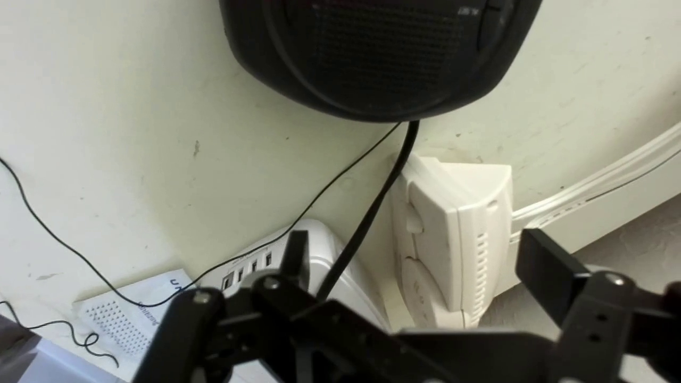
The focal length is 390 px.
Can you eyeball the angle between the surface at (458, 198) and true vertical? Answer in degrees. 2°
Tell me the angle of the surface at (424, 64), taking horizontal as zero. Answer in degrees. 8°
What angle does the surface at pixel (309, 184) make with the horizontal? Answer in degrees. 0°
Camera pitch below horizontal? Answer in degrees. 58°
